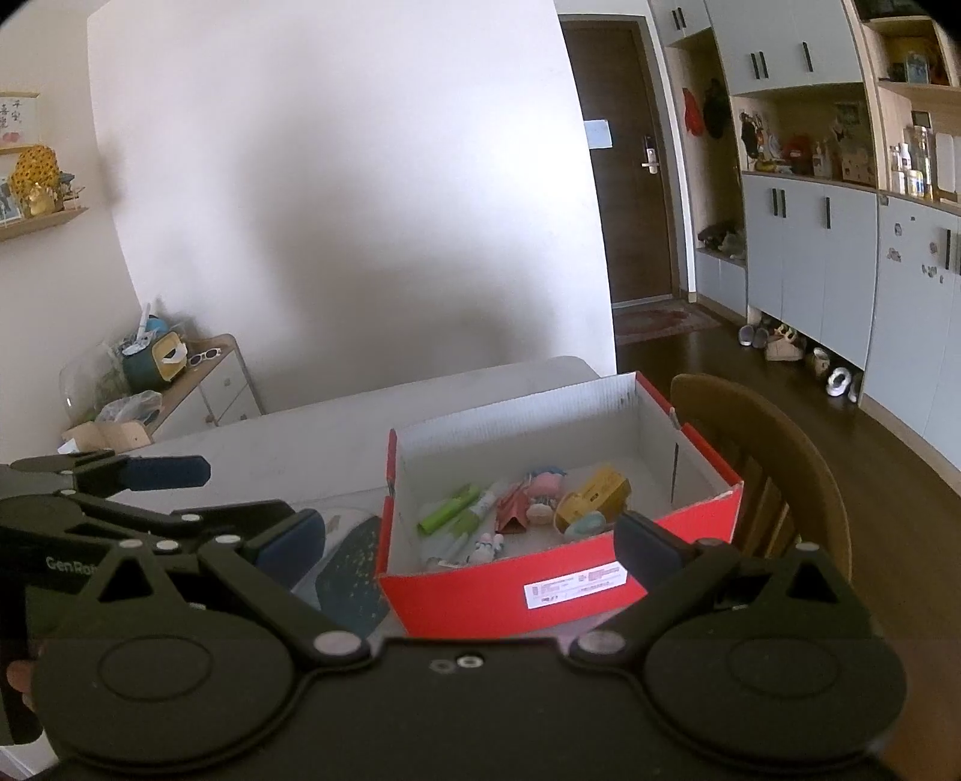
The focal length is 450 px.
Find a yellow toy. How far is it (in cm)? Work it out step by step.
Location: (605, 494)
Endpoints: (560, 531), (626, 478)
Span in pixels = √((626 − 560)² + (531 − 478)²) = 85 px
Real span ≈ 7.7 cm
Depth = focal length × real span ÷ span in pixels = 450 × 7.7 ÷ 85 = 40.8 cm
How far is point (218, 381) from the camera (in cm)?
120.3
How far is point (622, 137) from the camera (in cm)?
245.5
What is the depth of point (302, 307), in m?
1.33
